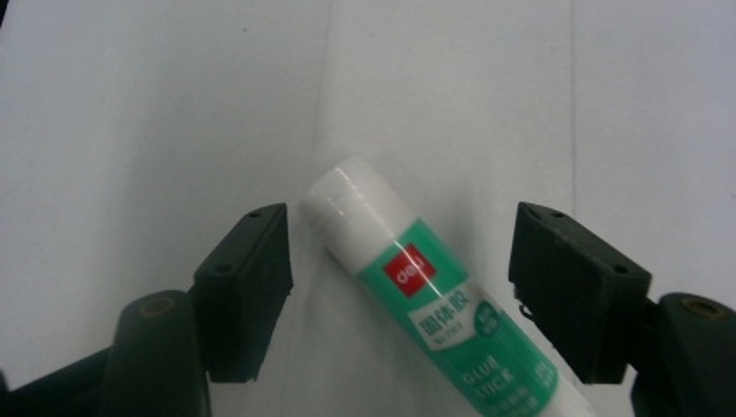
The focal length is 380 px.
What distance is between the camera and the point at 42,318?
0.111 meters

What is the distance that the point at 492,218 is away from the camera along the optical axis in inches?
4.93

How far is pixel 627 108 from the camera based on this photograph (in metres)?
0.135

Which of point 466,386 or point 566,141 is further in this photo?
point 566,141

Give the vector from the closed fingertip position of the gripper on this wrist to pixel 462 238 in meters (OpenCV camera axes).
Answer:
(0.023, 0.001, 0.011)

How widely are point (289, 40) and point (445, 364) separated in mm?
114

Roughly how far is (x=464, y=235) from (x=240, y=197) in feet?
0.242

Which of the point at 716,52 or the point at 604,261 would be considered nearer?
the point at 604,261

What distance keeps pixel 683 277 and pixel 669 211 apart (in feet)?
0.074

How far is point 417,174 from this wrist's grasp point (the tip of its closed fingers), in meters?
0.025

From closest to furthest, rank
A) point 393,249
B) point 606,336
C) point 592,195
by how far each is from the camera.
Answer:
point 606,336, point 393,249, point 592,195

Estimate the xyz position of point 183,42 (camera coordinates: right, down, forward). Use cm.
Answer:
(-6.2, -5.7, 12.7)

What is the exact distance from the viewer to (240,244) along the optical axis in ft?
0.248

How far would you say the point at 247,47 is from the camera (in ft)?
0.422

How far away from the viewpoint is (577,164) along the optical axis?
13.0 centimetres

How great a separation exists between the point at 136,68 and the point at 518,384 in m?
0.149

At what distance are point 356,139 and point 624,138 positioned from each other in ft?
0.312

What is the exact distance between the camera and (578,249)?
7.3 cm

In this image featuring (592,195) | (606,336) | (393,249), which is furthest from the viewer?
(592,195)

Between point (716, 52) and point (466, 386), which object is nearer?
point (466, 386)

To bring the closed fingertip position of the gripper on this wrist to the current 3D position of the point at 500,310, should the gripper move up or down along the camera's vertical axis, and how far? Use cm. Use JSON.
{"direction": "down", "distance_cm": 1.9}

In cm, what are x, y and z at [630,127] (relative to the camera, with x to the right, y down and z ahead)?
(9.5, -2.9, 13.4)

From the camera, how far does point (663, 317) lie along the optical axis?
0.203 ft

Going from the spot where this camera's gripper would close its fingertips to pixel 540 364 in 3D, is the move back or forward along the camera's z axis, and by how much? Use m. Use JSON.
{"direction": "back", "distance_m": 0.017}

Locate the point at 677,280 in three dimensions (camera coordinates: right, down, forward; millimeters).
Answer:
(105, 24, 126)

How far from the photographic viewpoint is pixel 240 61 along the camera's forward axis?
0.418 feet

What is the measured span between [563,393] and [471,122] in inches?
3.36
